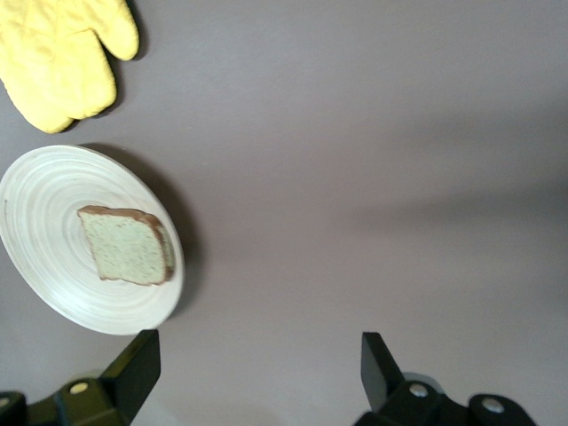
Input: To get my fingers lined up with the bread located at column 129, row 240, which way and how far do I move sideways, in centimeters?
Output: left 19.7
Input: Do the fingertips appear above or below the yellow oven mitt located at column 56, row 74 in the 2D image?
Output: below
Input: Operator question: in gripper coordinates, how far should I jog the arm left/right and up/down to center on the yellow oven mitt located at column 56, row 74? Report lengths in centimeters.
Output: left 26.4, then up 19.8
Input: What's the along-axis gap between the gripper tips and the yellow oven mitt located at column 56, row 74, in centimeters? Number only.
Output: 27.4
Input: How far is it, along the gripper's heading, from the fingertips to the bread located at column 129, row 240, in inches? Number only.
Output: 11.7
